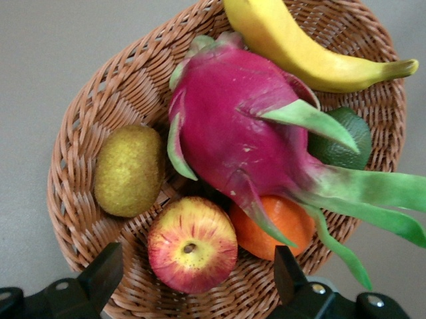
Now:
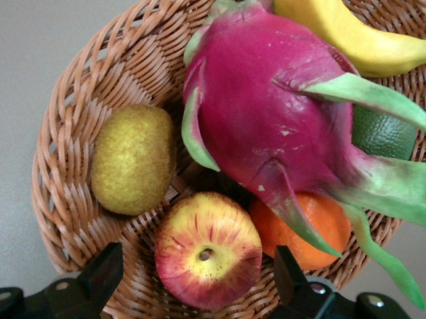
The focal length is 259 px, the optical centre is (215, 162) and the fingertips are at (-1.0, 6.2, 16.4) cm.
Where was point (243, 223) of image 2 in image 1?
[220, 222]
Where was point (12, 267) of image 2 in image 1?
[27, 263]
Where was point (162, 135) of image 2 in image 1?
[151, 151]
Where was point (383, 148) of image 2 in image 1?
[342, 156]
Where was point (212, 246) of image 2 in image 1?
[194, 241]
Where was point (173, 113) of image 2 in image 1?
[161, 131]
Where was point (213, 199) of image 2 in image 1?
[195, 202]
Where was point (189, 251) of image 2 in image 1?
[175, 245]
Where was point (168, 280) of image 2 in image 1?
[159, 270]
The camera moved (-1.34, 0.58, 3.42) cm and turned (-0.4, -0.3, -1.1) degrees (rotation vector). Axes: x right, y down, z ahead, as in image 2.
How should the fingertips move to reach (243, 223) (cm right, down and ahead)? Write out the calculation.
Match in image 1: (220, 222)
Lens distortion: small
Without the rotation = (220, 222) rotated by (0.4, 0.3, 1.1) degrees = (220, 220)
Parallax in x = 220 - 243 = -23 px
Pixels from centre = 220 - 215 = 5 px
Depth = (focal length * move right - pixels from centre * move ahead) / parallax = (259 * (-1.34) - 5 * 3.42) / (-23) = (-347.06 - 17.1) / (-23) = -364.16 / (-23) = 15.8 cm
Right of the camera = (x - centre x) * depth / focal length = (243 - 215) * 15.8 / 259 = 1.7 cm
Down from the camera = (y - centre y) * depth / focal length = (223 - 162) * 15.8 / 259 = 3.7 cm
Offset = (right, down, depth) - fingertips = (1.7, 3.7, 15.8) - (-1.0, 6.2, 16.4) = (2.7, -2.5, -0.6) cm
Between the fingers? no
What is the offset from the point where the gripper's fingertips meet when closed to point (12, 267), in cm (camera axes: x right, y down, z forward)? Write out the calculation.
Match in image 1: (27, 263)
Lens distortion: small
Without the rotation = (27, 263) rotated by (0.4, 0.3, 1.1) degrees = (28, 257)
Parallax in x = 28 - 12 = 16 px
Pixels from centre = 28 - 215 = -187 px
Depth = (focal length * move right - pixels from centre * move ahead) / parallax = (259 * (-1.34) - (-187) * 3.42) / 16 = (-347.06 - (-639.54)) / 16 = 292.48 / 16 = 18.3 cm
Right of the camera: about -14.5 cm
Down from the camera: about 7.5 cm
Offset = (right, down, depth) - fingertips = (-14.5, 7.5, 18.3) - (-1.0, 6.2, 16.4) = (-13.5, 1.3, 1.9) cm
Between the fingers? no
